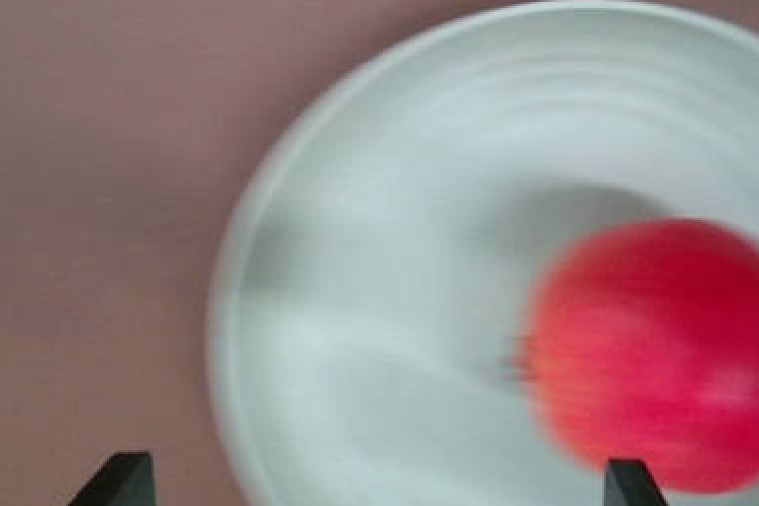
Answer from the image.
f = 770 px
For the TCP to aim directly at the red fruit located at (674, 352), the required in-plane correction is 2.8 in to the right and 0.6 in up.
The straight-line distance between the gripper tips and the green plate located at (372, 310) is 3.9 in.
Along the tool axis, the red fruit located at (674, 352) sits beyond the tool tip by 1.3 in.
